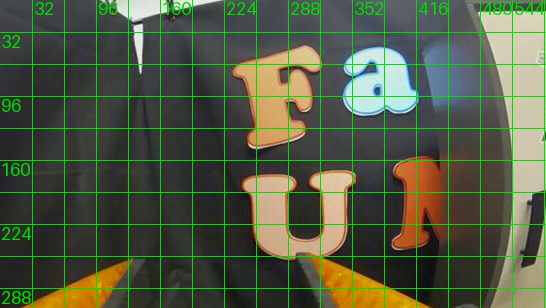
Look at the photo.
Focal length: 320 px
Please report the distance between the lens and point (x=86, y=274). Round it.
58 centimeters
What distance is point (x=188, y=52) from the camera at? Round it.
95 centimeters
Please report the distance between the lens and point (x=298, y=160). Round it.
88 centimeters
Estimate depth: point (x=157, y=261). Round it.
85 centimeters
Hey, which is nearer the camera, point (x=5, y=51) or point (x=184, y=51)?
point (x=5, y=51)
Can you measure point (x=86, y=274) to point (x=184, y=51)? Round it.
81 centimeters
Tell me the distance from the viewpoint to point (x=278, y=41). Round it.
91 centimeters
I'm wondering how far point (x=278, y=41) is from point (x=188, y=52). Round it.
30 centimeters
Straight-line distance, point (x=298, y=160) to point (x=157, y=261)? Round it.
53 centimeters
